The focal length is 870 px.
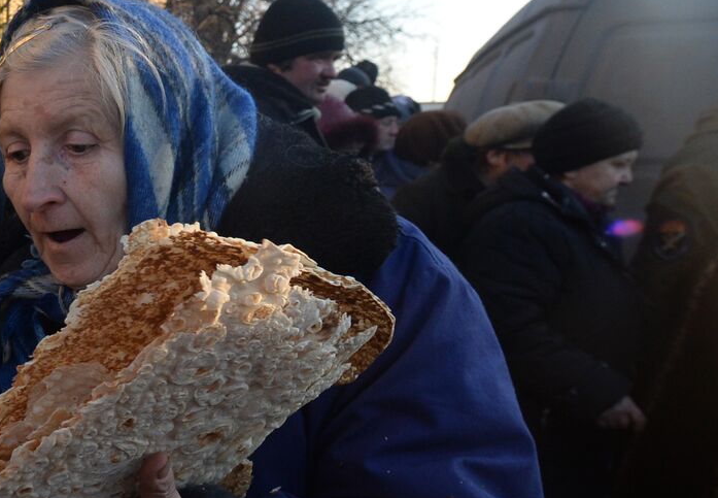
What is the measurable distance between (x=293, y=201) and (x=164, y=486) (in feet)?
1.47

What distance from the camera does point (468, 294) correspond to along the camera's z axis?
3.99 feet

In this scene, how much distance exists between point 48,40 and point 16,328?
1.51 ft

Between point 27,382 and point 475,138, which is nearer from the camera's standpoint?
point 27,382

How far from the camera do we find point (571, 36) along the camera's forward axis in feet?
14.7

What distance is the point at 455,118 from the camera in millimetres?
5555

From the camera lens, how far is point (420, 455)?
41.1 inches

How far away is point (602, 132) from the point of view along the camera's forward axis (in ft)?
10.6

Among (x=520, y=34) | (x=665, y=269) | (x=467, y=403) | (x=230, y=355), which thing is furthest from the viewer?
(x=520, y=34)

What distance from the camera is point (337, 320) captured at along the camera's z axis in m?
0.87

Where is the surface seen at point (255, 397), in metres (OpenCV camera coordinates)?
(-0.10, 0.15, 0.86)

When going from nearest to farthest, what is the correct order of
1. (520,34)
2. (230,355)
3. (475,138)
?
(230,355)
(475,138)
(520,34)

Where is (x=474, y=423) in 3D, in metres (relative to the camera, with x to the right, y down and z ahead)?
(0.14, 0.21, 1.08)

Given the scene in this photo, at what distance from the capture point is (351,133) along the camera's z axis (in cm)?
548

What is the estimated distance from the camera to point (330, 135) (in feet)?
17.7

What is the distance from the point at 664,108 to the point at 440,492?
3.53 m

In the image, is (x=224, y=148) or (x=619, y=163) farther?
(x=619, y=163)

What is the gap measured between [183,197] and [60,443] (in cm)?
53

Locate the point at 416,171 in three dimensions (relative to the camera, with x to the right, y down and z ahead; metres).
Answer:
(0.39, -0.53, 6.26)

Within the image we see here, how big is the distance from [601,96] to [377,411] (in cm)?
355

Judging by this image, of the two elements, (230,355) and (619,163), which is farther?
(619,163)

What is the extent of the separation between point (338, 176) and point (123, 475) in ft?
1.66

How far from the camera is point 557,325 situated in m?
3.10
